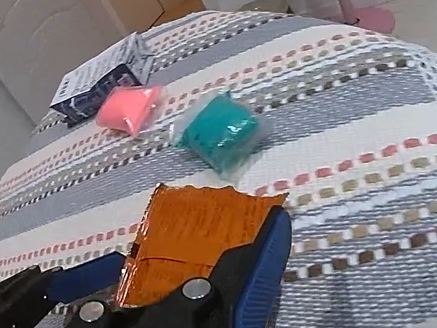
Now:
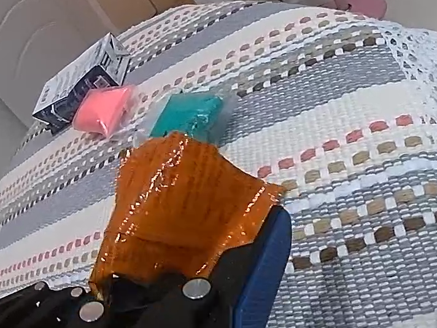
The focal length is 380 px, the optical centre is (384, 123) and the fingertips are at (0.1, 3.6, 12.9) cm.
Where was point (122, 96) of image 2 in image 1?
[149, 97]
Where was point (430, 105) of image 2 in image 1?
out of view
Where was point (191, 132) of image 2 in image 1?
[229, 139]
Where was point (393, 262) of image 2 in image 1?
[426, 265]
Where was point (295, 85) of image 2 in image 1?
[330, 100]
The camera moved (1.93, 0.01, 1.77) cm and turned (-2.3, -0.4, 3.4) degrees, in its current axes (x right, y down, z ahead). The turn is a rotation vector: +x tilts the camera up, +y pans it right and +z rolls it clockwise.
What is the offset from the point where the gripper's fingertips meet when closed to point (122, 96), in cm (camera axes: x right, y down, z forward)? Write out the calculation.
Same point in image 1: (149, 97)
Lens distortion: too large to triangulate
Estimated depth ≈ 25.7 cm
Right of the camera ≈ -21.5 cm
Down from the camera ≈ -2.2 cm
From the fingertips = (right, down, depth) - fingertips = (-21.5, -2.2, 25.7) - (0.1, 3.6, 12.9) = (-21.6, -5.8, 12.8) cm
Between the fingers? no
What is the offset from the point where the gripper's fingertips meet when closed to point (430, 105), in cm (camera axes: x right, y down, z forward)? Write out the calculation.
Same point in image 1: out of view, so can't triangulate
Estimated depth ≈ 19.5 cm
Right of the camera = (x - centre x) · depth / focal length = (430 - 384) · 19.5 / 380 = 2.4 cm
Down from the camera = (y - centre y) · depth / focal length = (105 - 123) · 19.5 / 380 = -0.9 cm
From the fingertips = (right, down, depth) - fingertips = (2.4, -0.9, 19.5) - (0.1, 3.6, 12.9) = (2.3, -4.5, 6.6) cm
Between the fingers? no
